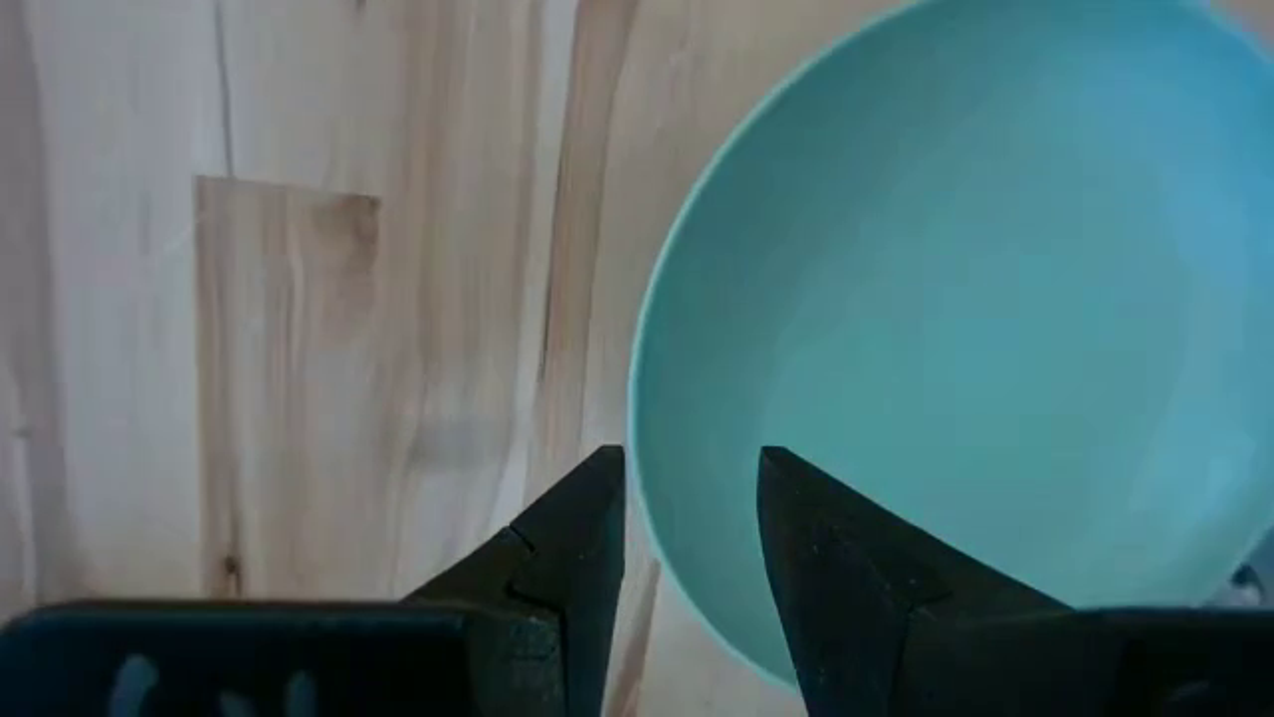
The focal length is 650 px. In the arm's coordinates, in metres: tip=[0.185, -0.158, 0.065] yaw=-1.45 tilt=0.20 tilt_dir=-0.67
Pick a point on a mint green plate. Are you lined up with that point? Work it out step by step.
Mint green plate: pixel (962, 295)
Where the gripper would land: (651, 395)
Gap right in the picture ~ 0.098 m
Gap up in the picture ~ 0.021 m
Picture right, in the arm's axes = (cos(yaw), sin(yaw)) = (cos(-1.45), sin(-1.45)) = (0.121, -0.993)
Picture up, in the arm's axes = (-sin(yaw), cos(yaw)) = (0.993, 0.121)
Move = gap right * picture right + gap up * picture up = 0.098 * (0.121, -0.993) + 0.021 * (0.993, 0.121) = (0.033, -0.095) m
Target = tip + move = (0.185, -0.158) + (0.033, -0.095) = (0.218, -0.253) m
Distance to move = sqrt(0.033**2 + (-0.095)**2) = 0.101 m
Lined up (within 0.02 m)? 0.101 >= 0.02, so no
